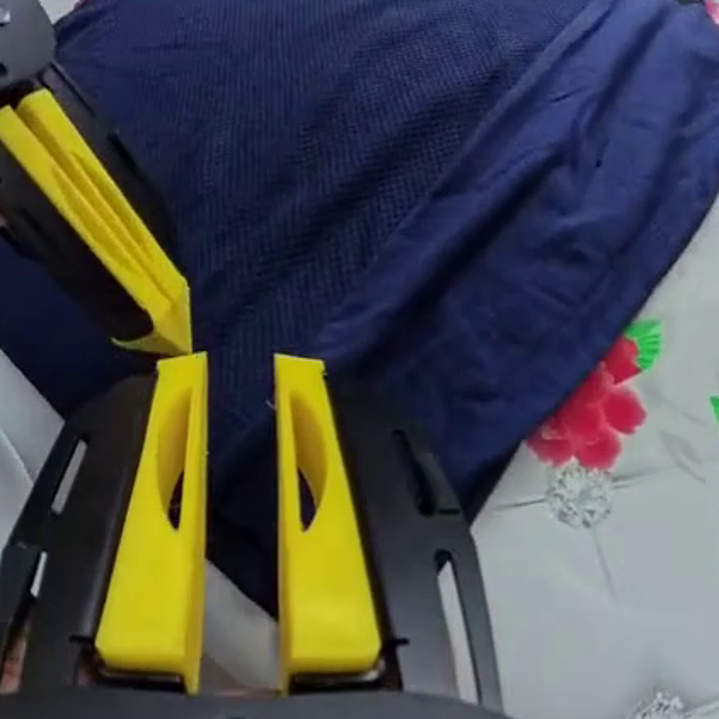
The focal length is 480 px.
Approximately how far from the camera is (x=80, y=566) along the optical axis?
0.059 m

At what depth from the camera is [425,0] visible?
29.6 centimetres

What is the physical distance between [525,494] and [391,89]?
22.8 centimetres

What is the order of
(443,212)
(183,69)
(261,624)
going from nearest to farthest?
1. (261,624)
2. (443,212)
3. (183,69)

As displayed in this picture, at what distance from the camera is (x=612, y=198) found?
23.0 cm

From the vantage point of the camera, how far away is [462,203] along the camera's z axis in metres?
0.225

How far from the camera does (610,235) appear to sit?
22.2cm

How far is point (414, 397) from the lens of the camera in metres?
0.199

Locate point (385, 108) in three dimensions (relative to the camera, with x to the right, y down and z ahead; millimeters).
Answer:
(21, -141, 256)

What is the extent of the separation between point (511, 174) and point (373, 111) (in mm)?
86

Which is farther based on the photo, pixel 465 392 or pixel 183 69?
pixel 183 69

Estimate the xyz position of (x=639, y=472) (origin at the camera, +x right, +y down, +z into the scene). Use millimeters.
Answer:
(127, 47, 196)

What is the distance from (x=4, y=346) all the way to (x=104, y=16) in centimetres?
33.2

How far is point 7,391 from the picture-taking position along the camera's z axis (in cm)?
21.1

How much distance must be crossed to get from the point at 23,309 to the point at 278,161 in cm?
17.0

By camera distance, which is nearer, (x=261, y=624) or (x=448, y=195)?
(x=261, y=624)

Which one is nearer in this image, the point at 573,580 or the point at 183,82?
the point at 573,580

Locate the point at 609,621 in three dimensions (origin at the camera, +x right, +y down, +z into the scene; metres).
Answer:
(0.111, 0.103, 0.173)

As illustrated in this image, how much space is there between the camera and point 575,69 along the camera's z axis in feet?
0.869

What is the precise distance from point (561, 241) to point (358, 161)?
0.109 meters

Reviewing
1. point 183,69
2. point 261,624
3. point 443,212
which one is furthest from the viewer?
point 183,69

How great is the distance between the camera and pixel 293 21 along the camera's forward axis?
293 millimetres
